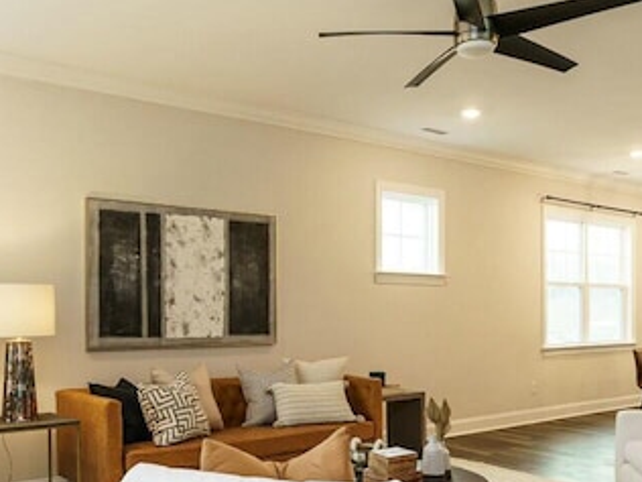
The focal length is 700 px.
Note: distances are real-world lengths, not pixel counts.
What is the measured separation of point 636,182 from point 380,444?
253 inches

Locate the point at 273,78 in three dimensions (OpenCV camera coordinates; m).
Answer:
(-0.32, -1.06, 4.82)

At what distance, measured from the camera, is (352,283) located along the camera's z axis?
235 inches

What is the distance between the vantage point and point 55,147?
4513 mm

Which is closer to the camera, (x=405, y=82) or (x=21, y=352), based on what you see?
(x=21, y=352)

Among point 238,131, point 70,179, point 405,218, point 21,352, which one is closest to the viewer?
point 21,352

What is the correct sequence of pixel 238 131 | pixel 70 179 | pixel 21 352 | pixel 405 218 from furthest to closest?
1. pixel 405 218
2. pixel 238 131
3. pixel 70 179
4. pixel 21 352

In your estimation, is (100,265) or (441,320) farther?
(441,320)

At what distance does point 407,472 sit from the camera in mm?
2971

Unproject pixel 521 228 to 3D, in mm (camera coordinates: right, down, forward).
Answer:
(2075, -102, 7417)

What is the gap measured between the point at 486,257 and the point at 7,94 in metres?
4.59

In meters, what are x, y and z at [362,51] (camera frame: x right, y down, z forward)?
(0.25, -1.11, 4.38)

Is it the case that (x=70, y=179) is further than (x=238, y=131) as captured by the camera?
No

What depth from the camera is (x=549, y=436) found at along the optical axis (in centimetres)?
643

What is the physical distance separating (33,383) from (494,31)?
2.97 m

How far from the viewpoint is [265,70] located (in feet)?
15.3

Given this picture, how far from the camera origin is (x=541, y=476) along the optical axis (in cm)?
483

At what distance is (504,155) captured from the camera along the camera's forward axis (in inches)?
282

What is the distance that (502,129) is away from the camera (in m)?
6.20

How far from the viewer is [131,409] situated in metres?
3.92

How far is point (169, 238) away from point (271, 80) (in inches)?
50.2

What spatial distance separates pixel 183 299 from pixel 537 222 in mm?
4249

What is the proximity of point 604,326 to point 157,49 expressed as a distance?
629 cm
